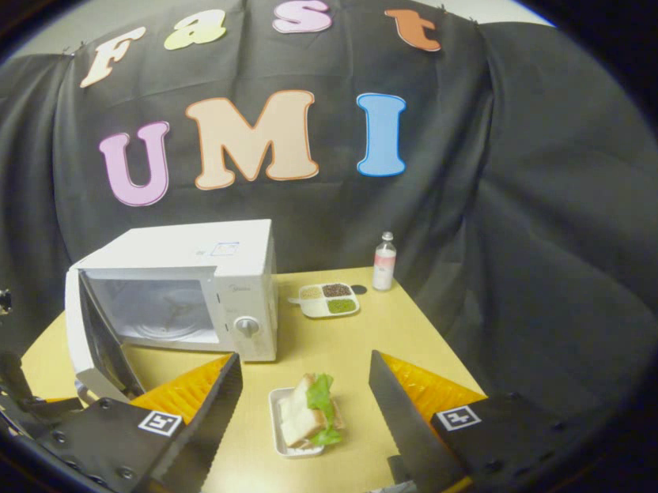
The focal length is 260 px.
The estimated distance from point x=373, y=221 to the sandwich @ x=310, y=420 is 69.4 cm.
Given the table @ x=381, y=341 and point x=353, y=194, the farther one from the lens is point x=353, y=194.
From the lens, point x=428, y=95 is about 64.8 cm away.
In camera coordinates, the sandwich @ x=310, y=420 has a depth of 25.4 cm.
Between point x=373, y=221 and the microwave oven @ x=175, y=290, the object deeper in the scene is point x=373, y=221.
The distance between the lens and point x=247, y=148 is 64.0 cm.
